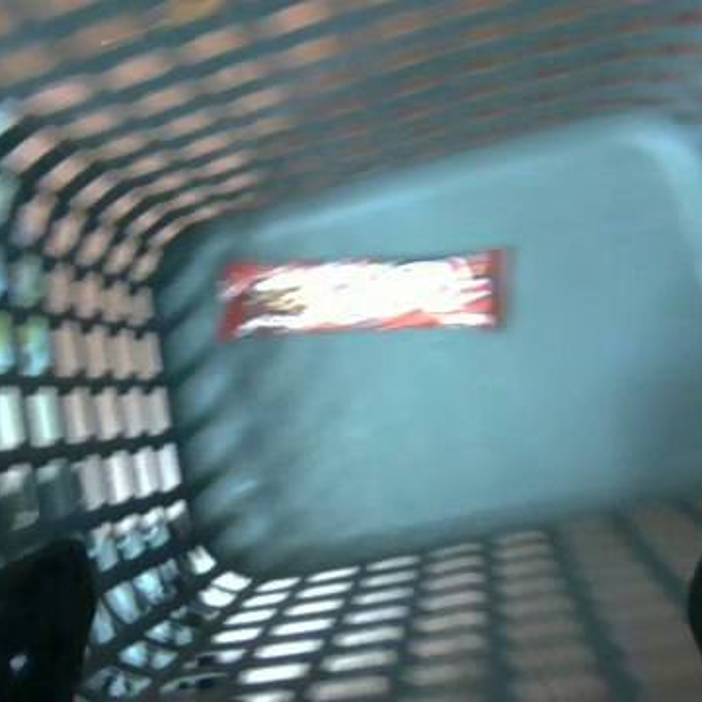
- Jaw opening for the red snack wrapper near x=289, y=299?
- Somewhere near 4.5 centimeters.
